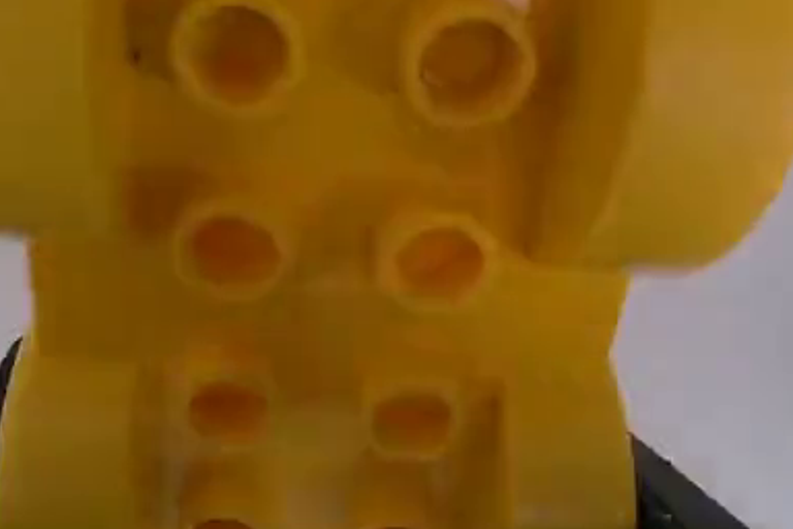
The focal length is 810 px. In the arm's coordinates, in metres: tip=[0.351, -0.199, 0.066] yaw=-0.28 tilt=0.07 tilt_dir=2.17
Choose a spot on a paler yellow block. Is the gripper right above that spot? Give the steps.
Paler yellow block: pixel (335, 168)
Going straight down, the gripper lands at: (308, 459)
Error right in the picture ≈ 0.002 m
Error up in the picture ≈ 0.043 m
Picture right, in the arm's axes = (cos(yaw), sin(yaw)) = (cos(-0.28), sin(-0.28)) = (0.961, -0.276)
Picture up, in the arm's axes = (-sin(yaw), cos(yaw)) = (0.276, 0.961)
Move = error right · picture right + error up · picture up = 0.002 · (0.961, -0.276) + 0.043 · (0.276, 0.961) = (0.014, 0.041) m
Goal = tip + move = (0.351, -0.199) + (0.014, 0.041) = (0.365, -0.158) m
Length of the move = √(0.014² + 0.041²) = 0.043 m
Lined up (within 0.02 m)? 0.043 ≥ 0.02, so no
